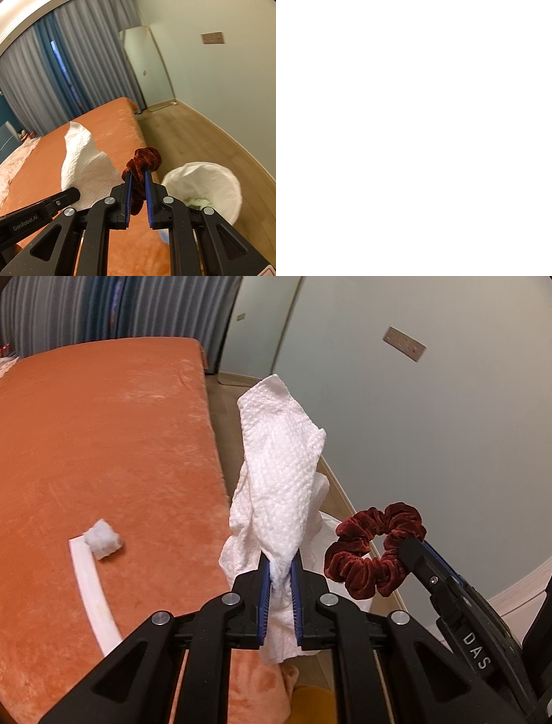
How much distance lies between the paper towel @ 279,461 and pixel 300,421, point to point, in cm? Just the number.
3.1
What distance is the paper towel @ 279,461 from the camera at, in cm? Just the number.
11.8
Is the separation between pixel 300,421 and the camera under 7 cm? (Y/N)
N
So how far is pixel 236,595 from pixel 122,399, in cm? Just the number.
75.6
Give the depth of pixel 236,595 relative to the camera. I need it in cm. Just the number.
7.6
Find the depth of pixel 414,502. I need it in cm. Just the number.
88.0
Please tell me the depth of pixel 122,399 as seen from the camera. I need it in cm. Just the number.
55.7
